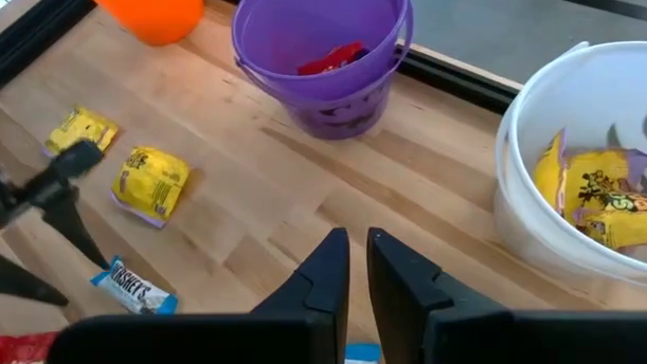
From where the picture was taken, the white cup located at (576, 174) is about 25cm away.
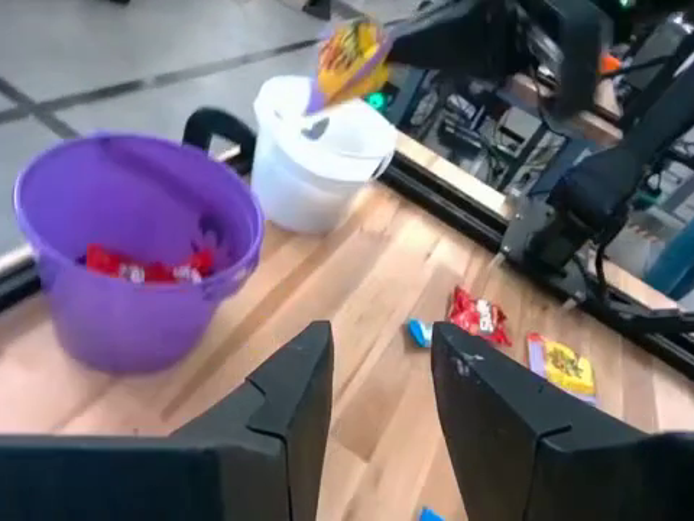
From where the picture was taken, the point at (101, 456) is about 3cm away.
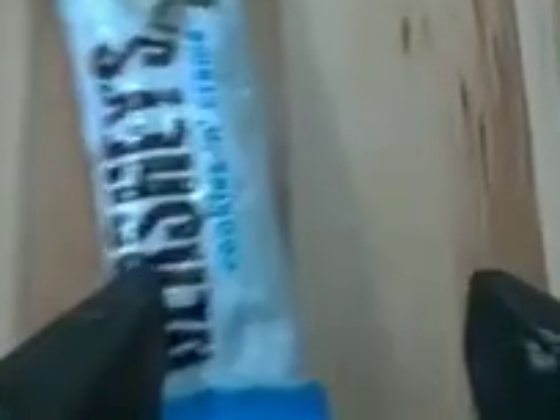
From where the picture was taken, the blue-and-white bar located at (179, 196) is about 13cm away.
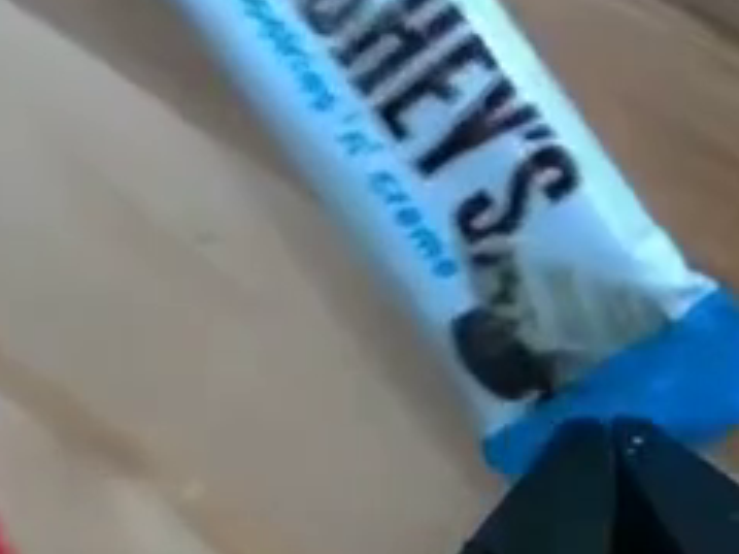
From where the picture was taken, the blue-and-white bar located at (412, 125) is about 10cm away.
